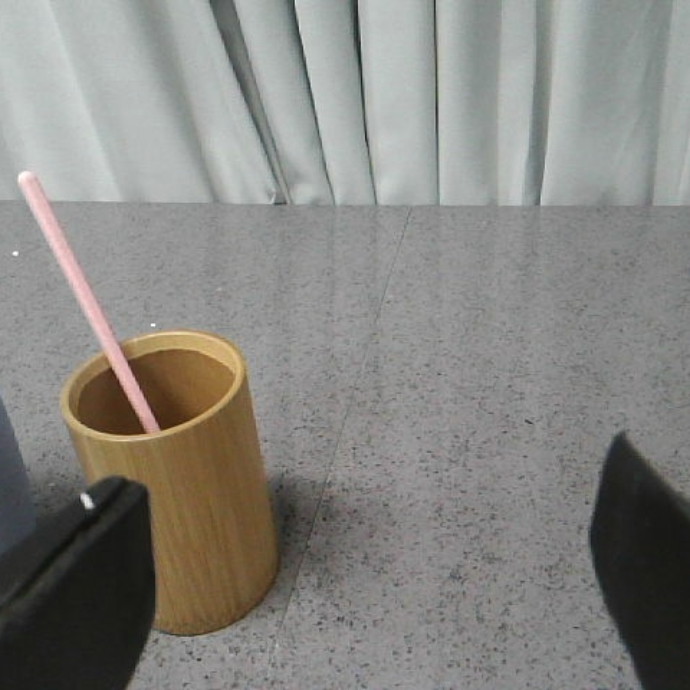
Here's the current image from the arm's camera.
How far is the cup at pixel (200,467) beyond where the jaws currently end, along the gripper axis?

16.7 cm.

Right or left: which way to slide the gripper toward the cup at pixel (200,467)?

Left.

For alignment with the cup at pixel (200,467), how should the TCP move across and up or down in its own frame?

Left: 7.0 cm and down: 9.3 cm.

